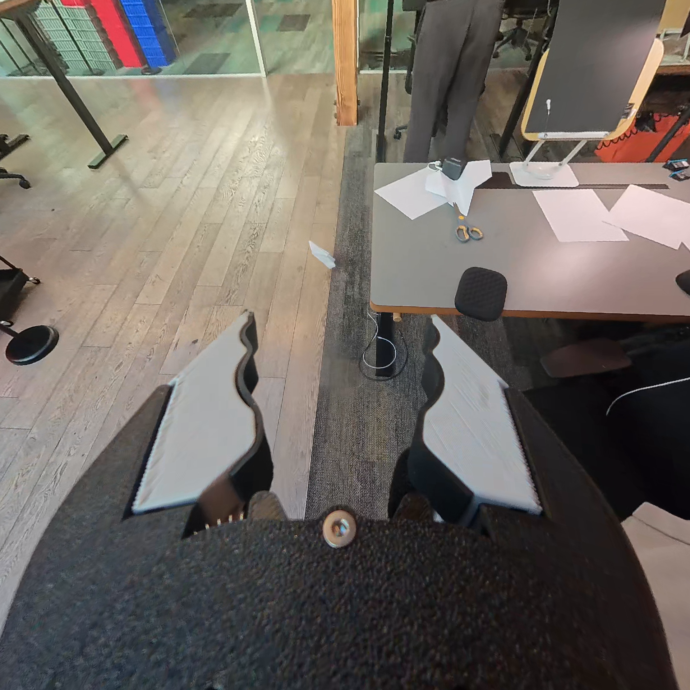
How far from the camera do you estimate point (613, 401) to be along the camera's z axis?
820mm

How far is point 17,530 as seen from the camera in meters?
1.149

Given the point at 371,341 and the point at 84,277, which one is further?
the point at 84,277

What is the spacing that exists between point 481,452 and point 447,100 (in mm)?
2351

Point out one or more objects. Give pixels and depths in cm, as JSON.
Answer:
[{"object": "grey table", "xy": [422, 268], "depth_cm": 88.9}, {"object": "flat white sheet", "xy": [406, 196], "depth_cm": 108.2}, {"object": "folded paper plane", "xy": [461, 187], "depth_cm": 107.8}, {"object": "wooden post", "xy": [345, 59], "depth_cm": 240.4}]

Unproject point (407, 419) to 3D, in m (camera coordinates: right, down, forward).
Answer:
(0.289, 0.345, 1.334)

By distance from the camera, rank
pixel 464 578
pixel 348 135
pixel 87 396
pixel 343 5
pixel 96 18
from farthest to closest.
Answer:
pixel 96 18
pixel 348 135
pixel 343 5
pixel 87 396
pixel 464 578

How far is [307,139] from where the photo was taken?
2701 millimetres

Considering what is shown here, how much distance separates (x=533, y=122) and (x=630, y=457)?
1.060 metres

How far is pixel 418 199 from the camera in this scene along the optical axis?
106.8 centimetres

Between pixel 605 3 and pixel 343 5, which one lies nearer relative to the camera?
pixel 605 3

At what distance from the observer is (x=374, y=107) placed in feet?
9.879

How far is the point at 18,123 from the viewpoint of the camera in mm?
3073

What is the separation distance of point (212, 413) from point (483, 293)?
85.9cm

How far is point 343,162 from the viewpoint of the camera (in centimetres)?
248.2

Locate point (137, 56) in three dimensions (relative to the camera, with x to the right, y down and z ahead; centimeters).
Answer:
(-269.0, -374.9, 375.9)

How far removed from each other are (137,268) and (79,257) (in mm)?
465

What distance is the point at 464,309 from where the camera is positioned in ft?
2.576
